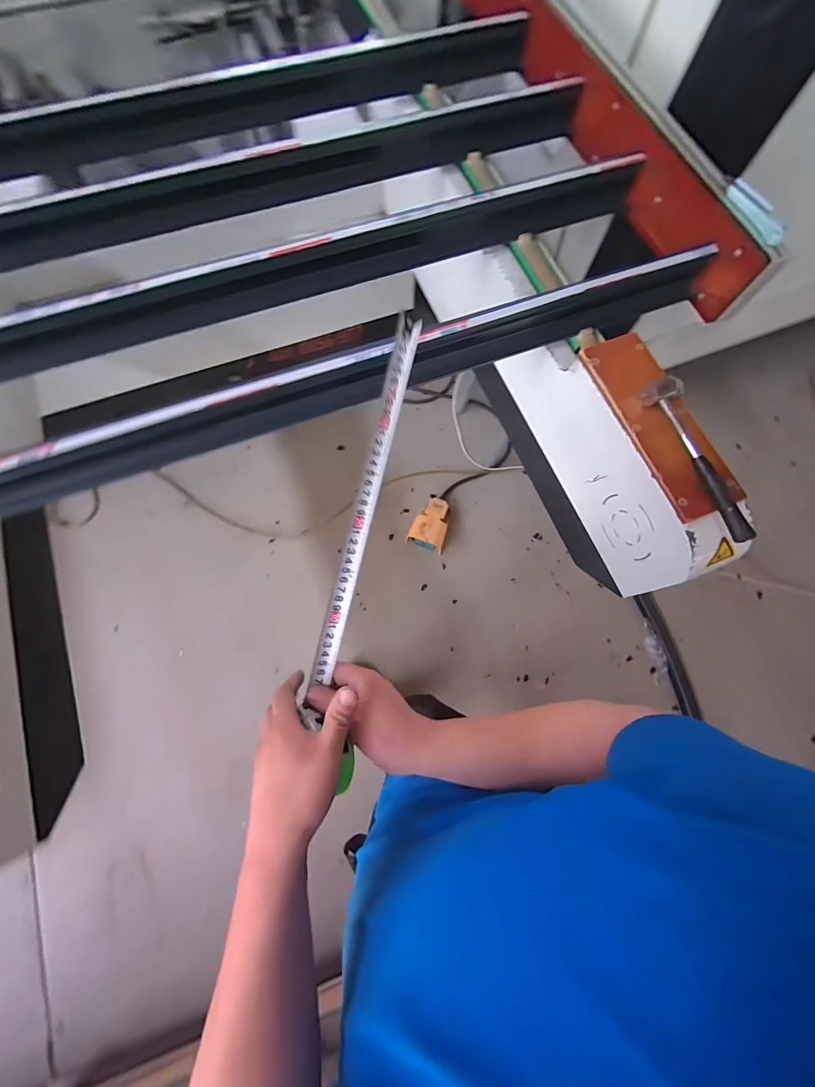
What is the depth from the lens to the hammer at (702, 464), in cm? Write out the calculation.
Edge pixels: (655, 383), (755, 537)
True size across the view ≈ 27.0 cm
Size in pixels = √((755 - 655)² + (537 - 383)²) = 184 px
Focal length ≈ 380 px
Distance = focal length × true size / size in pixels = 380 × 27.0 / 184 = 55.8 cm
